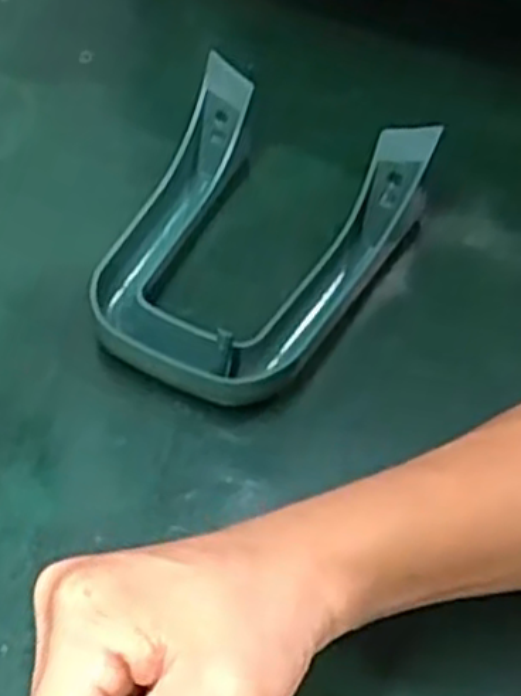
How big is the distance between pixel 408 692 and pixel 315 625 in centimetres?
11.2

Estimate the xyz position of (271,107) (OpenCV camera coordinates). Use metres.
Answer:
(0.006, -0.140, 0.577)

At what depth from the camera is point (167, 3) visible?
2.056 ft

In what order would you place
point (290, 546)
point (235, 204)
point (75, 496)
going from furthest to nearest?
point (235, 204)
point (75, 496)
point (290, 546)

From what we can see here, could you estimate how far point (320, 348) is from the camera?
18.46 inches

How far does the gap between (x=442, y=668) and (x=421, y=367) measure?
0.147m

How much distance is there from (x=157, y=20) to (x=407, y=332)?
0.916ft

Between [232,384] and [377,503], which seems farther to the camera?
[232,384]

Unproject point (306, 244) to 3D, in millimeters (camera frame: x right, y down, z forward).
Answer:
(24, -54, 520)

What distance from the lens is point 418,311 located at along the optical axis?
49.1 centimetres

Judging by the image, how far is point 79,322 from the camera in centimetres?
47.7

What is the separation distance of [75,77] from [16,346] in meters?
0.204

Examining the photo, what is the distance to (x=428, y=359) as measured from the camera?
48.2 cm

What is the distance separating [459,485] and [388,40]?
0.343 metres

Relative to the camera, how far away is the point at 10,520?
0.421 m

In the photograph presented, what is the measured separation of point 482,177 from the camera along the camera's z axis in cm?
58.9

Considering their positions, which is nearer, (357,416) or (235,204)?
(357,416)

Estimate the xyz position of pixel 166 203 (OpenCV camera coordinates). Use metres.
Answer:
(-0.050, -0.077, 0.524)

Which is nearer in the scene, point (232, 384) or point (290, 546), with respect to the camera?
point (290, 546)

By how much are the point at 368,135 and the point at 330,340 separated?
0.496ft

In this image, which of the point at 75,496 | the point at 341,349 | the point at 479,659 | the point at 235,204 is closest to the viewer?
the point at 479,659

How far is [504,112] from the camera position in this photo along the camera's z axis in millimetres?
575

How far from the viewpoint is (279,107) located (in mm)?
579
